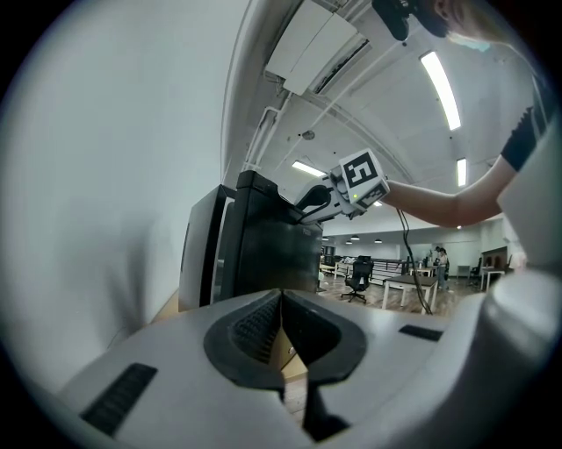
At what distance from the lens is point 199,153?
29.30 inches

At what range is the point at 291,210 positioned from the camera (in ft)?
0.918

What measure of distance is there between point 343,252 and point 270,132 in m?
5.390

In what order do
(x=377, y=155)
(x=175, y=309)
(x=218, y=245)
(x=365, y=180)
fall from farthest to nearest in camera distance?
(x=377, y=155) > (x=175, y=309) > (x=218, y=245) > (x=365, y=180)

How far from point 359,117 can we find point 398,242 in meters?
4.883

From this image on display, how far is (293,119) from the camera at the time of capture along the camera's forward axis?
231.0cm

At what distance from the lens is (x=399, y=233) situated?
4.222 m

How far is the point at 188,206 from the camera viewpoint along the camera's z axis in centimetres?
78.4

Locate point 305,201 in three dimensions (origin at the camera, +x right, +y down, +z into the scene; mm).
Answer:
(56, -55, 305)

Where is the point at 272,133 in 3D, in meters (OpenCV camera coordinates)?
(-0.134, -1.446, 1.858)

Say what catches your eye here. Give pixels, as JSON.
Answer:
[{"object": "fridge door", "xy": [268, 245]}]

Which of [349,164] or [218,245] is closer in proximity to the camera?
[349,164]

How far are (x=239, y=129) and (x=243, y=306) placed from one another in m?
3.235

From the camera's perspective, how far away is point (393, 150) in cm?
226.5

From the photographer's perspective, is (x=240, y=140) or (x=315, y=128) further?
(x=240, y=140)

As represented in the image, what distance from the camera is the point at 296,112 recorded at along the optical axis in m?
2.132

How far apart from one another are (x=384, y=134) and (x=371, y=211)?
3294 mm

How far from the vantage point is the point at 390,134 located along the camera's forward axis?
6.298 feet
